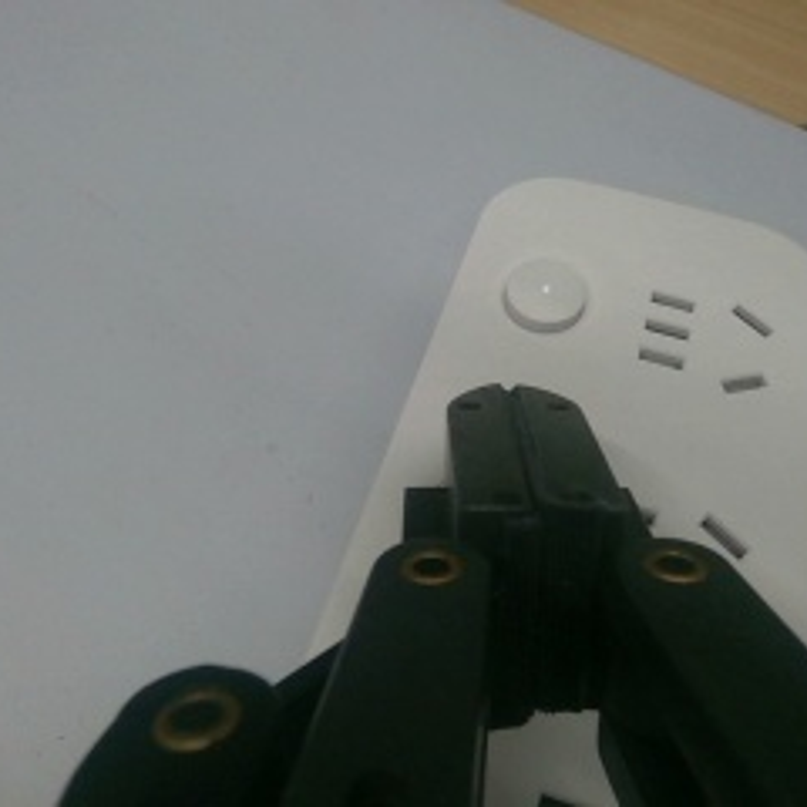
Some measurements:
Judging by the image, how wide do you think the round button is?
About 1.5 cm.
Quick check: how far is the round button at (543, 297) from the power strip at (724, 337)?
About 3.2 cm.
